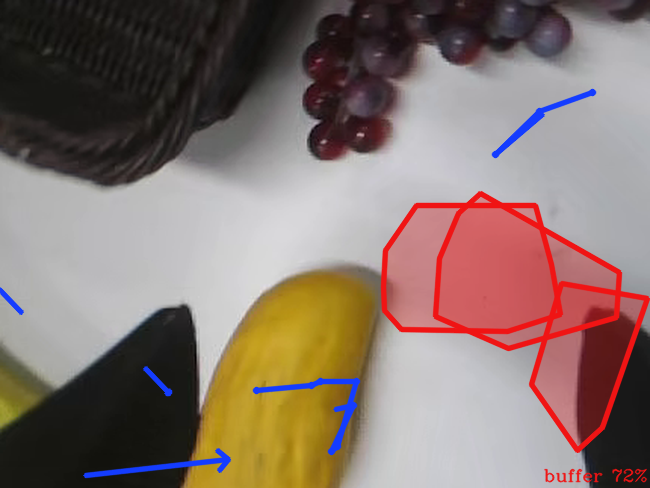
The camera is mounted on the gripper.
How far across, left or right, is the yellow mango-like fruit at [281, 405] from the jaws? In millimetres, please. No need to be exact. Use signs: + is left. 39
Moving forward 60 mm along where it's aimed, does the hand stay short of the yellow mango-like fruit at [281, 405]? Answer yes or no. Yes
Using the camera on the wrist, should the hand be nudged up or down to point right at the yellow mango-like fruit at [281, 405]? down
